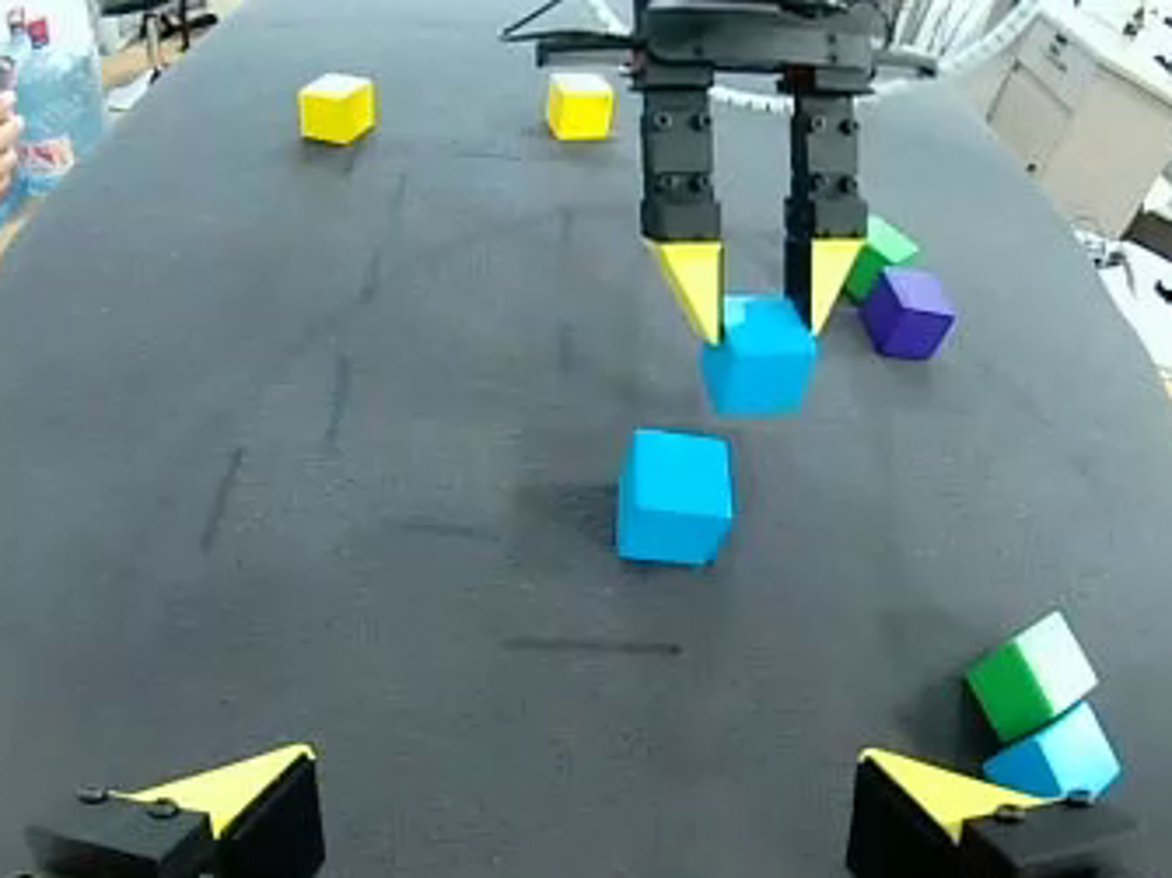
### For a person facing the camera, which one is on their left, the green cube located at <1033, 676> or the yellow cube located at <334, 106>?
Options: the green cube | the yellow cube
the green cube

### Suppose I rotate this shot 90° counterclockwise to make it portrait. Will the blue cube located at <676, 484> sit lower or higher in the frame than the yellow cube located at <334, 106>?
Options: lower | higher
higher

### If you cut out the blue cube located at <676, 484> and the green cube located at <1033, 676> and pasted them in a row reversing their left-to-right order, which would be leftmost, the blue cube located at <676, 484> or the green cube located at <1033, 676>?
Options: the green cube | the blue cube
the green cube

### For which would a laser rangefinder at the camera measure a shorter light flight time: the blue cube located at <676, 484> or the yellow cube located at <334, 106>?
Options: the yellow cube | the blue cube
the blue cube

